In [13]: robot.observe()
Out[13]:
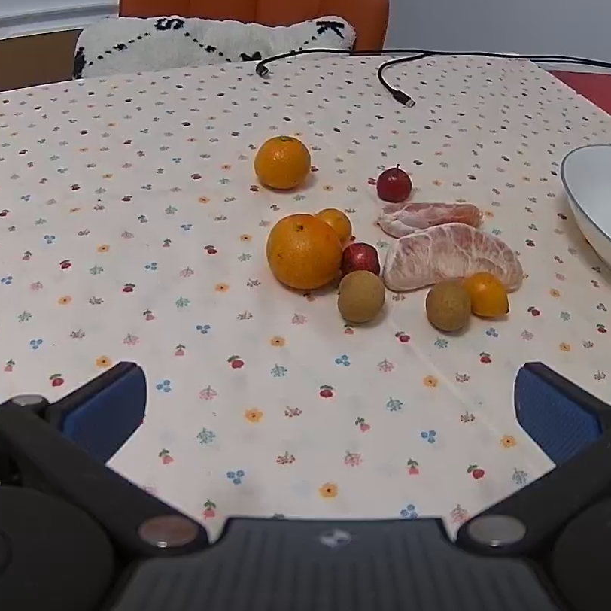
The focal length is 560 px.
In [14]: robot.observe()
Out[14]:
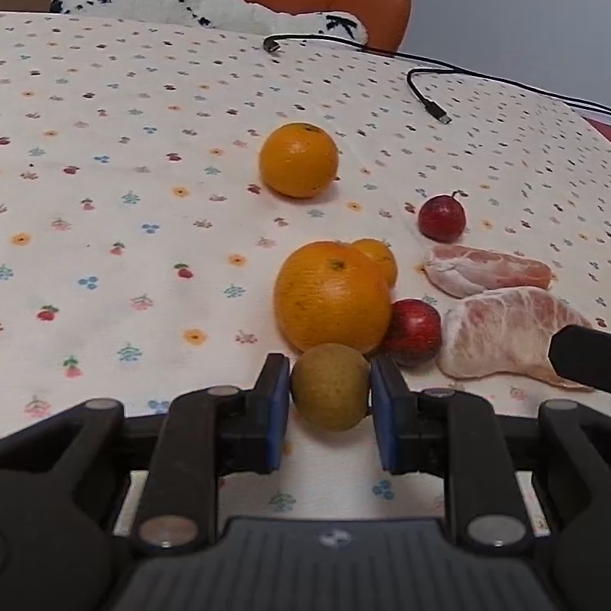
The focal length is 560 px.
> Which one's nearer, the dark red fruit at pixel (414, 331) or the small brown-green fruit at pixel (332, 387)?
the small brown-green fruit
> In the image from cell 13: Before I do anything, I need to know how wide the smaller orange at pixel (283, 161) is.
4.0 cm
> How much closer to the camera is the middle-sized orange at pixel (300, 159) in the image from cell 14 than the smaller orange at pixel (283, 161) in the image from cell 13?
11.6 cm
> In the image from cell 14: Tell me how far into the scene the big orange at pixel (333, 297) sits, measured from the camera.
18.4 cm
